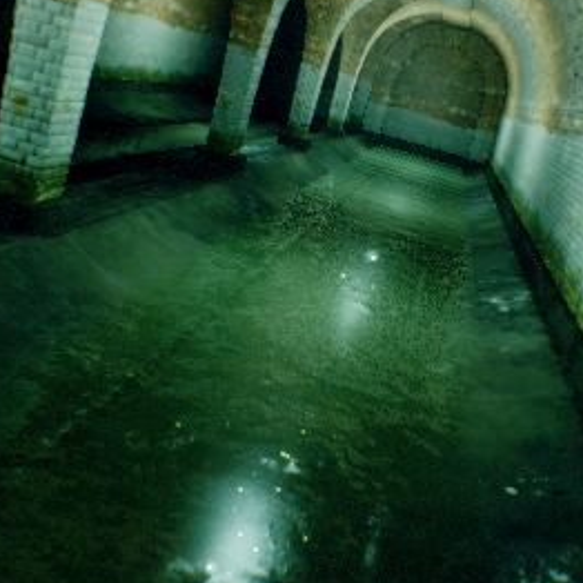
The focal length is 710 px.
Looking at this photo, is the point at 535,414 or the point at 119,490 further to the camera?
the point at 535,414

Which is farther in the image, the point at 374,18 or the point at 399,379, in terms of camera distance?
the point at 374,18

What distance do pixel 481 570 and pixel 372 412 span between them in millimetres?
1850

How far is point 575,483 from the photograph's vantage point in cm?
424

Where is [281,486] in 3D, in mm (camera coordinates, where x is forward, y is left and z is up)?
(4317, 29, -1069)

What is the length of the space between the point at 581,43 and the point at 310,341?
5.65 meters

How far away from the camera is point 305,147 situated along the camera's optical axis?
15296 millimetres

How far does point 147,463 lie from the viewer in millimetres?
4240

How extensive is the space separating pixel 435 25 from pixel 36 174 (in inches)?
791

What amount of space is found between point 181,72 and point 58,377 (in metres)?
17.6

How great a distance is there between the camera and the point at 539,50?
42.1ft

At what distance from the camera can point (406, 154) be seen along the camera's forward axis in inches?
968

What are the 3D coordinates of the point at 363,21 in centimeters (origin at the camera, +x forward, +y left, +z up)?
(1857, -200, 746)

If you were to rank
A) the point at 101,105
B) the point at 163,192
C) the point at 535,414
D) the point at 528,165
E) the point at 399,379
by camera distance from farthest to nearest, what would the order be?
the point at 101,105, the point at 528,165, the point at 163,192, the point at 399,379, the point at 535,414

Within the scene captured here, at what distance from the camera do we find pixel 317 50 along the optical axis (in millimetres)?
14589

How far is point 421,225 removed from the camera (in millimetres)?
12982

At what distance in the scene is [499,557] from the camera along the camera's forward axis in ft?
12.4

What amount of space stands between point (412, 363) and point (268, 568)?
2.82m

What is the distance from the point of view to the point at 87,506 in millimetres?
3813

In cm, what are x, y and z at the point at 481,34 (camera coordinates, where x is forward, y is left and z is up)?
(2179, -624, 844)

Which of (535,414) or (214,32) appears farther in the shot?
(214,32)

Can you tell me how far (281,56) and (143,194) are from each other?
18377mm

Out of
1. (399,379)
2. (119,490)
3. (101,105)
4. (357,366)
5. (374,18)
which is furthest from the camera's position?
(374,18)
